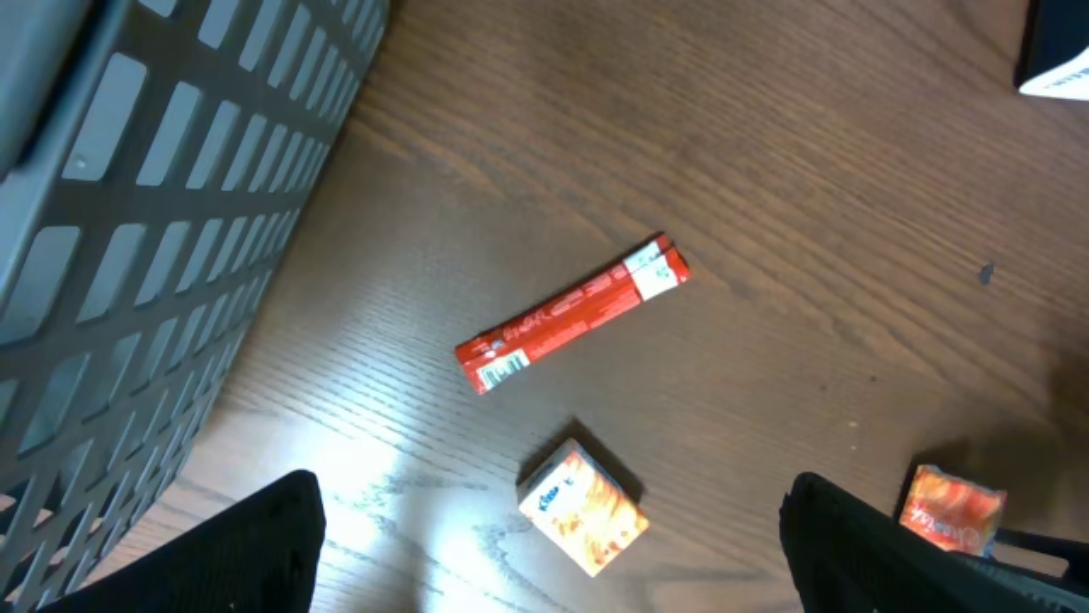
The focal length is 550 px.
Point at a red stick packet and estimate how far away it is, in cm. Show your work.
Location: (652, 271)
Opposite edges: (465, 373), (678, 253)
Span in the image = √((678 - 465)² + (373 - 253)²) = 244 px
True span ≈ 15.8 cm
Depth = focal length · true span / span in the image = 550 · 15.8 / 244 = 35.6 cm
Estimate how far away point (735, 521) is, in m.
0.400
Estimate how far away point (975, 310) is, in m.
0.393
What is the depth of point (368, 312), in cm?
35.1
